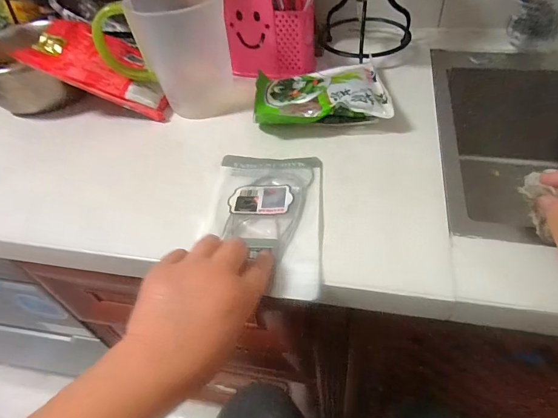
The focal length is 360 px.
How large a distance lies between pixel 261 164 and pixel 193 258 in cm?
20.5

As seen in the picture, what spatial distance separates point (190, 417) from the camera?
1.099m

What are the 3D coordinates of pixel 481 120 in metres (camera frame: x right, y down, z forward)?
(0.409, -0.178, 0.710)

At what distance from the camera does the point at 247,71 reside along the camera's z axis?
65.3cm

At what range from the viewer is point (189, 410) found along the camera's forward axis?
1.103 meters

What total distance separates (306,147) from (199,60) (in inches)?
8.44

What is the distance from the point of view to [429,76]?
0.596m

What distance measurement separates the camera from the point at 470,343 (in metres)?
0.490

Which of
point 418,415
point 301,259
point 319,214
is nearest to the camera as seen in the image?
point 301,259

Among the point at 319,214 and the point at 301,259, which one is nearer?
the point at 301,259

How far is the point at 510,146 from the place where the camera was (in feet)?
2.283

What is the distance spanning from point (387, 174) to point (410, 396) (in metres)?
0.317

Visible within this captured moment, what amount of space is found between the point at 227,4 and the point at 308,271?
0.444 meters

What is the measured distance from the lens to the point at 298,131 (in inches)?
20.71

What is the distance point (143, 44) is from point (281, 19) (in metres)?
0.208

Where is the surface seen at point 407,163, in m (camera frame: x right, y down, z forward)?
(0.168, -0.059, 0.462)

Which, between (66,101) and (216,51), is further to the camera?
(66,101)

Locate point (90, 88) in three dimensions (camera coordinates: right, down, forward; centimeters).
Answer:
(-27.1, -17.4, 54.0)

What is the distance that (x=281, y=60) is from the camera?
618 mm

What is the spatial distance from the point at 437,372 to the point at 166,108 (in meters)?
0.574

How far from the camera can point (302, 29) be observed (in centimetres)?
56.8

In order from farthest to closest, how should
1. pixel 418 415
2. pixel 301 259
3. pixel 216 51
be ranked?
pixel 216 51
pixel 418 415
pixel 301 259

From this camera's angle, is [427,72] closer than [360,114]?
No
